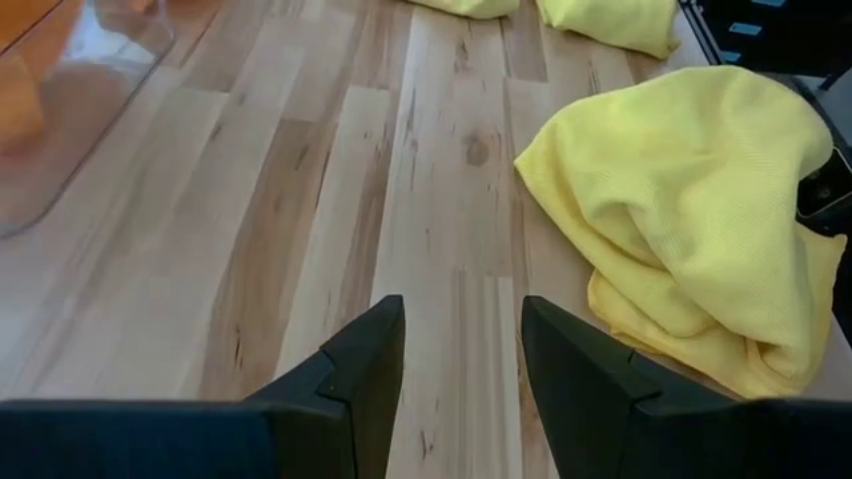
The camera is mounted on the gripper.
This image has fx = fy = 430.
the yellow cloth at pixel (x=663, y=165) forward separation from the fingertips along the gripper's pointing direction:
6.3 inches
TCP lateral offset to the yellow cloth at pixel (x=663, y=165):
Right 5.1 inches
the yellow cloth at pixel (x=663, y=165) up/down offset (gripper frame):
Up 0.5 inches
